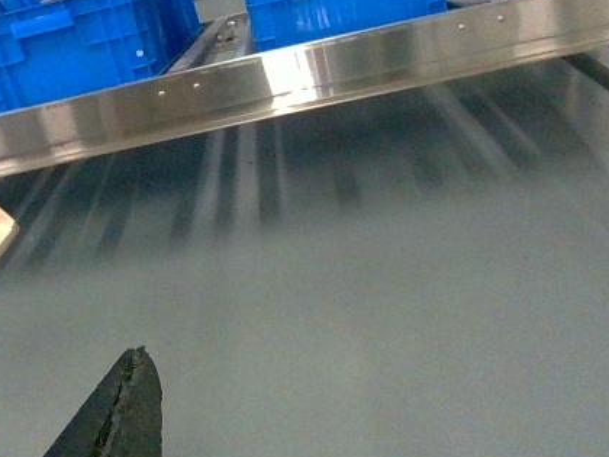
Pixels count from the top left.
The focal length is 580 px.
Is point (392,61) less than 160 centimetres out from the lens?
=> yes
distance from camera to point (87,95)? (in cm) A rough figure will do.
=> 90 centimetres.
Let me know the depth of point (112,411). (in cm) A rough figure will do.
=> It's about 8 centimetres away.
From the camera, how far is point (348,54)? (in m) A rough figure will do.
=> Close to 0.94 metres.
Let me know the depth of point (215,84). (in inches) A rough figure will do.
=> Estimated at 37 inches.
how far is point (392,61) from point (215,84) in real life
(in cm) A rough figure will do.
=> 29 centimetres or so.
